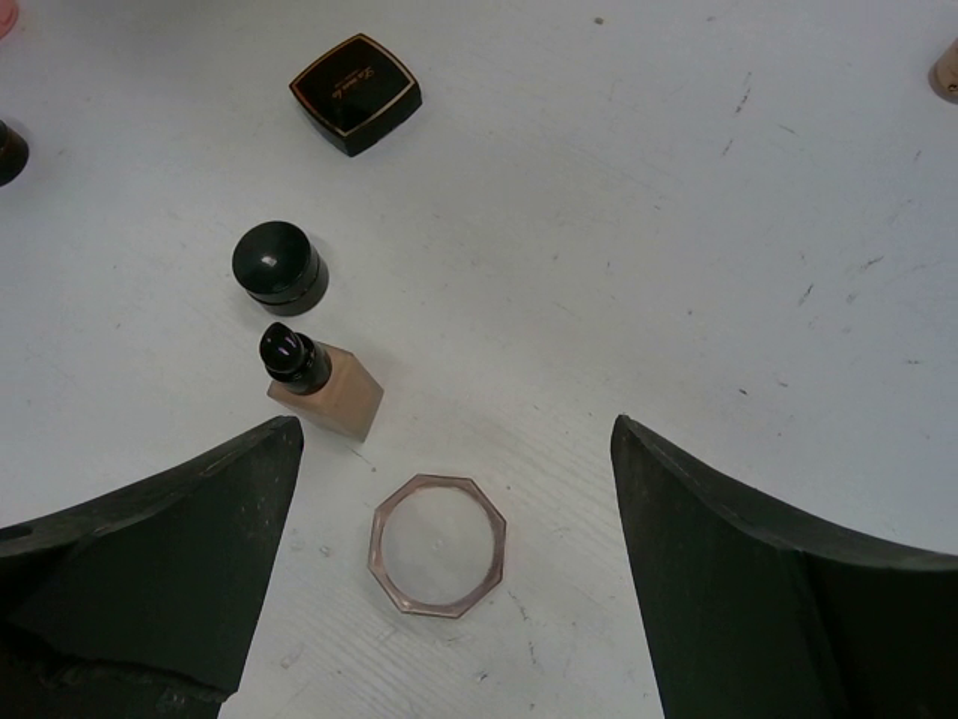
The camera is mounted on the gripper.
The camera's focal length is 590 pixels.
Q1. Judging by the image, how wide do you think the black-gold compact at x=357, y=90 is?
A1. 6.5 centimeters

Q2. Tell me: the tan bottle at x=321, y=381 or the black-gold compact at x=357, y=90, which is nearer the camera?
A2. the tan bottle

